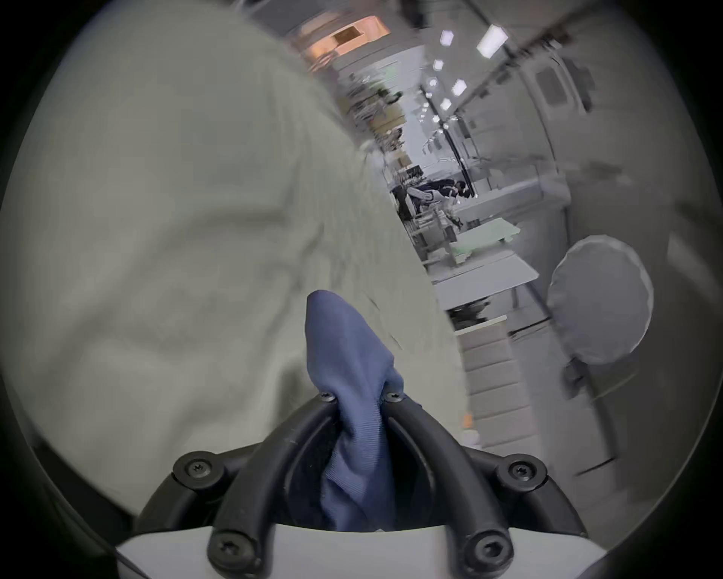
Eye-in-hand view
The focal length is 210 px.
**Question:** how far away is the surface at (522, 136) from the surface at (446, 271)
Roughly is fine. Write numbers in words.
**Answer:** five hundred eighty-four centimetres

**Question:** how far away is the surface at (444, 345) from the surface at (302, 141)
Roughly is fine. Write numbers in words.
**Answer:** eighty-seven centimetres

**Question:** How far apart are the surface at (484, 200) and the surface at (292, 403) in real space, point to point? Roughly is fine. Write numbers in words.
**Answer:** six hundred forty-nine centimetres

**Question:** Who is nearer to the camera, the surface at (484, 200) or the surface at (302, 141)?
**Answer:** the surface at (302, 141)

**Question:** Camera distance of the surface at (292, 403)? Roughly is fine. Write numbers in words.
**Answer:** seventeen centimetres

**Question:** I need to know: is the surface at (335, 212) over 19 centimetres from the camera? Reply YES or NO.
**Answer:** YES

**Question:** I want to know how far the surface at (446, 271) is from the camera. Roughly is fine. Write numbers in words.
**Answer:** four hundred two centimetres

